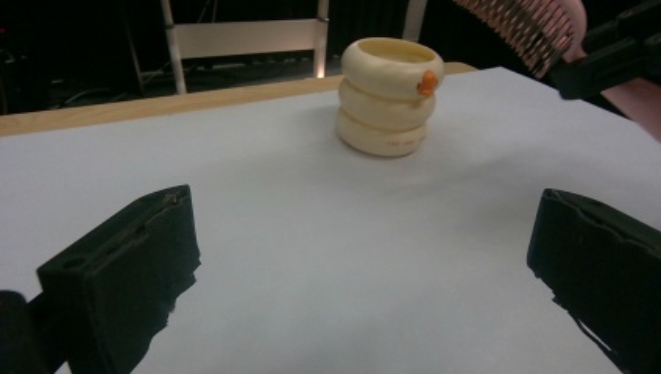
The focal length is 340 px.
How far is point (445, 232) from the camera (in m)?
0.280
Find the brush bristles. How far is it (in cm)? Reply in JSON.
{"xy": [523, 30], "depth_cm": 20.2}
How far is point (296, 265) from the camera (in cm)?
24.1
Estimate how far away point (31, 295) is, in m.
0.203
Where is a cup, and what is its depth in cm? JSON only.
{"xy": [390, 97], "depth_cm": 31.6}
